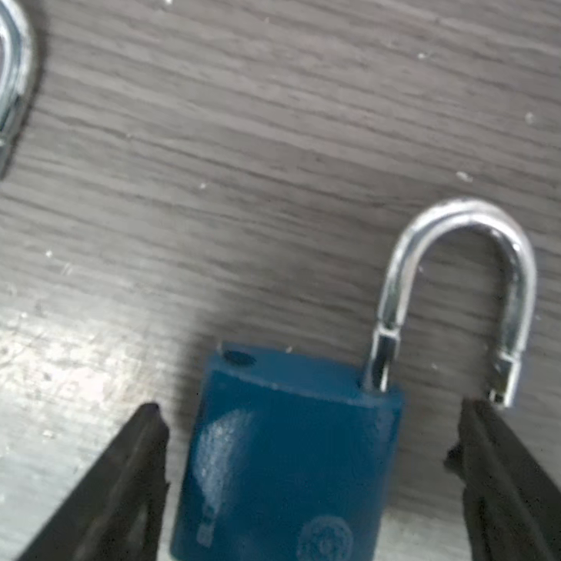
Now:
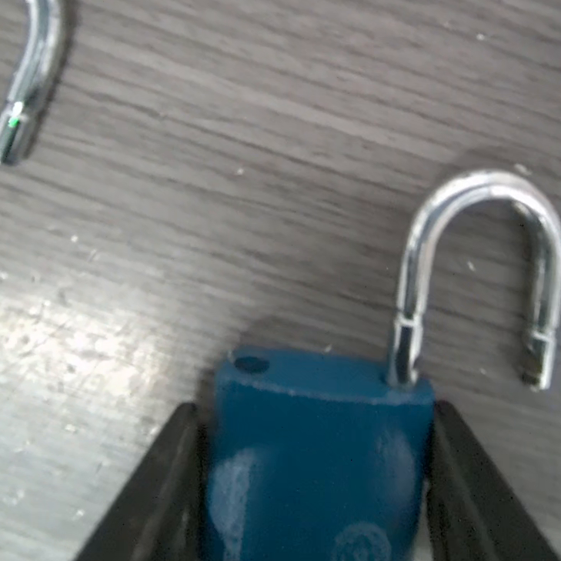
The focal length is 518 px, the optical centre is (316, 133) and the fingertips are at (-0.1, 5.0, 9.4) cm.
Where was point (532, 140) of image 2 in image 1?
[473, 149]
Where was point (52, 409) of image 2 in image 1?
[30, 416]
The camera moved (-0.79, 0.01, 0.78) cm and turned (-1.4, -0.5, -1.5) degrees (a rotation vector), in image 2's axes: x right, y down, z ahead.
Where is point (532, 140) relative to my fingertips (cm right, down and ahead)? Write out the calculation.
Same point in image 1: (473, 149)
Lens distortion: small
Without the rotation = (473, 149) rotated by (1.4, 0.5, 1.5) degrees = (478, 141)
Disparity in x = 478 - 532 = -54 px
Pixels from centre = 478 - 316 = 162 px
Depth = (focal length × move right - pixels from centre × move ahead) / disparity = (518 × (-0.79) - 162 × 0.78) / (-54) = (-409.22 - 126.36) / (-54) = -535.58 / (-54) = 9.9 cm
Right of the camera = (x - centre x) × depth / focal length = (532 - 316) × 9.9 / 518 = 4.1 cm
Down from the camera = (y - centre y) × depth / focal length = (140 - 133) × 9.9 / 518 = 0.1 cm
Offset = (right, down, depth) - fingertips = (4.1, 0.1, 9.9) - (-0.1, 5.0, 9.4) = (4.2, -4.9, 0.5) cm
Between the fingers? no
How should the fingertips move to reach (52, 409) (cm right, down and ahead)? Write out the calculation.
Same point in image 1: (30, 416)
Lens distortion: small
Without the rotation = (30, 416) rotated by (1.4, 0.5, 1.5) degrees = (32, 391)
Disparity in x = 32 - 52 = -20 px
Pixels from centre = 32 - 316 = -284 px
Depth = (focal length × move right - pixels from centre × move ahead) / disparity = (518 × (-0.79) - (-284) × 0.78) / (-20) = (-409.22 - (-221.52)) / (-20) = -187.7 / (-20) = 9.4 cm
Right of the camera ≈ -4.7 cm
Down from the camera ≈ 4.7 cm
Offset = (right, down, depth) - fingertips = (-4.7, 4.7, 9.4) - (-0.1, 5.0, 9.4) = (-4.6, -0.3, 0.0) cm
Between the fingers? maybe
